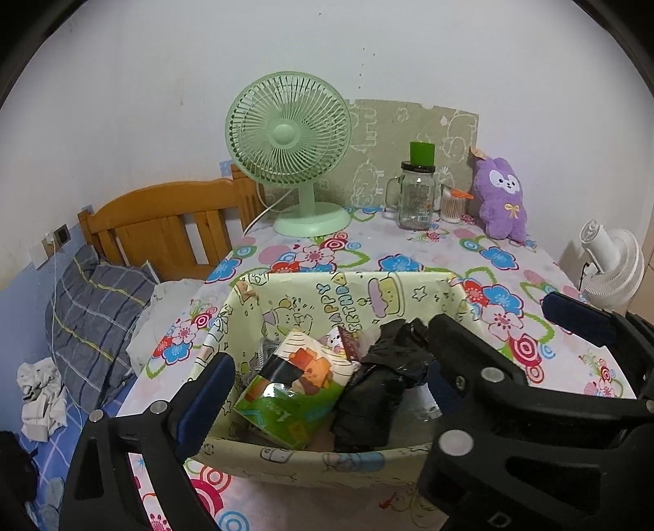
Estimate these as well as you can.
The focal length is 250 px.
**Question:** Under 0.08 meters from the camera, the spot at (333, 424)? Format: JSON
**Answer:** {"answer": false}

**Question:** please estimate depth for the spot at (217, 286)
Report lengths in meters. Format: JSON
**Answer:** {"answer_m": 0.369}

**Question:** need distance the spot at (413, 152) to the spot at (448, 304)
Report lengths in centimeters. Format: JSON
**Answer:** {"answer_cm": 35.5}

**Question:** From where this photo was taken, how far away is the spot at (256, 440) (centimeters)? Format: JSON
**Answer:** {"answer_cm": 16.8}

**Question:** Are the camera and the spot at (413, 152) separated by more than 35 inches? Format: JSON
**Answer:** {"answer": false}

